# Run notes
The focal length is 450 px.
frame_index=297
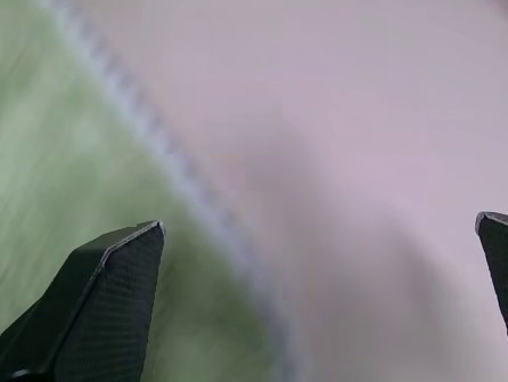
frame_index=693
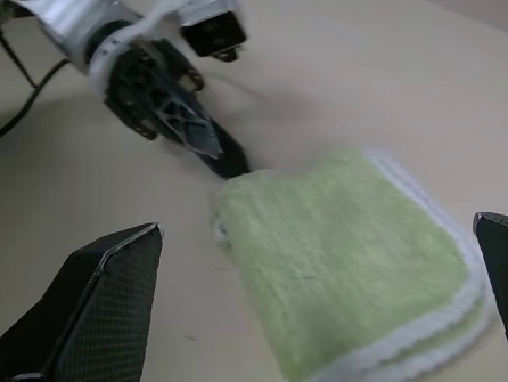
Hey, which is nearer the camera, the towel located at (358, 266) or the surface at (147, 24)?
the towel located at (358, 266)

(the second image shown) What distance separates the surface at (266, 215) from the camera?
approx. 26.4 centimeters

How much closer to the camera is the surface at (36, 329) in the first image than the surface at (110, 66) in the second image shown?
23.7 centimeters

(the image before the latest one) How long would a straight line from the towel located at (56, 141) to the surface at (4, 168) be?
approx. 1.9 centimeters

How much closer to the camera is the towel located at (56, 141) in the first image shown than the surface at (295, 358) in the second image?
4.8 centimeters

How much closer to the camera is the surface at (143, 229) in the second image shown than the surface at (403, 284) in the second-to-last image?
5.6 centimeters

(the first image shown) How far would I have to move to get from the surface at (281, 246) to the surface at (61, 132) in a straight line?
approx. 8.1 centimeters

